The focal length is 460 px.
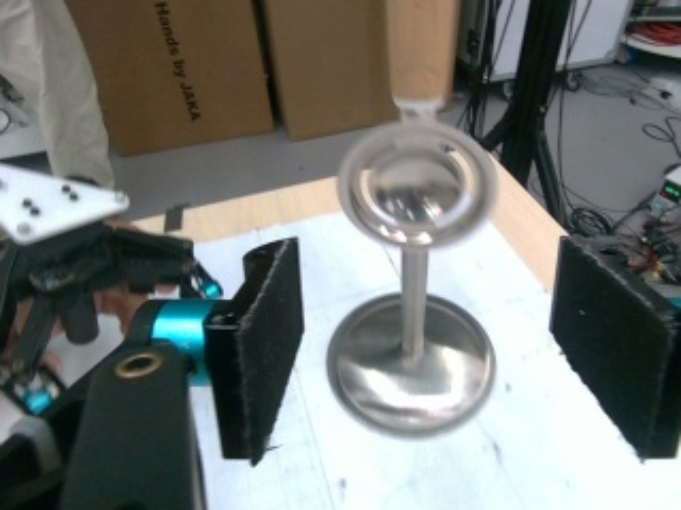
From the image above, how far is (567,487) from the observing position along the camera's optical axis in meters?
0.32

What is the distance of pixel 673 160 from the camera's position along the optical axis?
1.65 meters

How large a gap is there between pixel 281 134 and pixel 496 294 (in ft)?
5.48

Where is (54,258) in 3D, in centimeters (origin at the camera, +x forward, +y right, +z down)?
(30.9, -18.1, 0.2)

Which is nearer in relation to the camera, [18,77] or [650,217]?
[18,77]

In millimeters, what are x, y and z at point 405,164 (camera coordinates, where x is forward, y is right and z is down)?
(263, 38, -52)

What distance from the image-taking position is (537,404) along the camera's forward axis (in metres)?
0.36

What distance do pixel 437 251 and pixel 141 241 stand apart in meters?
0.29

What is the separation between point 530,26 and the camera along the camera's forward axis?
114.2cm

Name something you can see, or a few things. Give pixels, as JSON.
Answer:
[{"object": "round metal-rimmed ring", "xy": [416, 192]}]

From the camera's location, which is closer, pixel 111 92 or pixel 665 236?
pixel 665 236

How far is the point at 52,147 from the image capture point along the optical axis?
1.32 meters

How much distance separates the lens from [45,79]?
1.21m

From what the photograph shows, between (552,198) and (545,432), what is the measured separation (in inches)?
46.19

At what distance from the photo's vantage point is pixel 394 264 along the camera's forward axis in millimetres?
491

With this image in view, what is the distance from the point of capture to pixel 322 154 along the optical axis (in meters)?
1.86

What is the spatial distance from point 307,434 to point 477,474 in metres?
0.13

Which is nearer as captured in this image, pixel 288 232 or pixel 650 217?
pixel 288 232
